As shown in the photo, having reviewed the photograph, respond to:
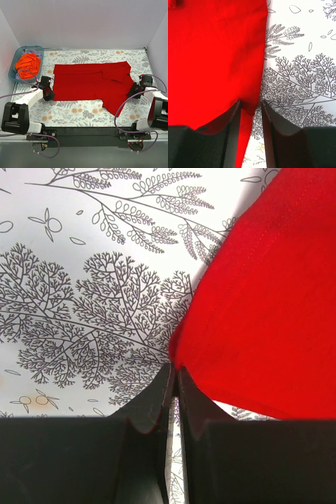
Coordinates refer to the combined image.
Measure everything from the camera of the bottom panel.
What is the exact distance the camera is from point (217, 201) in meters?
0.120

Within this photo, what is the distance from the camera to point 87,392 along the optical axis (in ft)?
0.526

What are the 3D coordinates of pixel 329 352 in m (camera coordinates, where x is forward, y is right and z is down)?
(0.166, 0.100, 0.010)

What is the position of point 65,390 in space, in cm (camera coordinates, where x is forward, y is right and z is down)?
(15.8, -5.9, 3.1)

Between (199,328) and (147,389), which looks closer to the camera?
(147,389)

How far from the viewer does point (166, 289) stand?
13.7 centimetres

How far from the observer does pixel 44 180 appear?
0.362 feet

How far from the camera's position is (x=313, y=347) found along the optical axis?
0.163 metres

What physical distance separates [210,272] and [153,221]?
0.035 meters

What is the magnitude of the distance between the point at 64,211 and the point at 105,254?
23 millimetres

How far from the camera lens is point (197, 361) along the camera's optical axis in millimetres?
157

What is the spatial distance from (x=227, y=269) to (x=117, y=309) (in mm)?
58

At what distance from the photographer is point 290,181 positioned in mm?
115

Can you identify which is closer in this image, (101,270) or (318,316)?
(101,270)

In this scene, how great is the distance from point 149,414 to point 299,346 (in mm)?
117

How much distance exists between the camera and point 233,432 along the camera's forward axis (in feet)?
0.105

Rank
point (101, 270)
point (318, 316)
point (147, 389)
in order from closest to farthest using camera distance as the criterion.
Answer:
point (147, 389), point (101, 270), point (318, 316)

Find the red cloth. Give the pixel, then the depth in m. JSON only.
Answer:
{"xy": [308, 294], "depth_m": 0.145}
